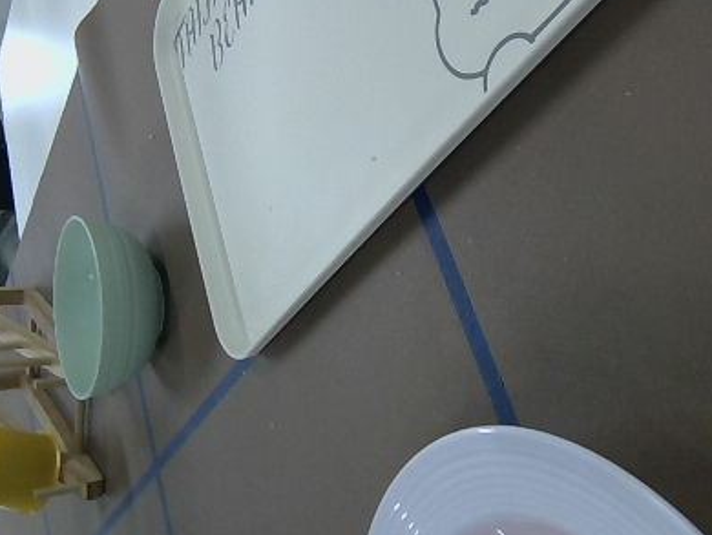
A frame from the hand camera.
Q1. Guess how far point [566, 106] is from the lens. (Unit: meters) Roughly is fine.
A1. about 0.28 m

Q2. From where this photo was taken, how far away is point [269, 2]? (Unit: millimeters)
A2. about 450 mm

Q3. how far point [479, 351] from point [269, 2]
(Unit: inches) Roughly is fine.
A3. about 9 in

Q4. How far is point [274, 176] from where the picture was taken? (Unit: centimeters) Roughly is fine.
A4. about 45 cm

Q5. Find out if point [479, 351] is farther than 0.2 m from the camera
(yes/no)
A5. yes

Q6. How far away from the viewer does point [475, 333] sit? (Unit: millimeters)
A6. about 322 mm

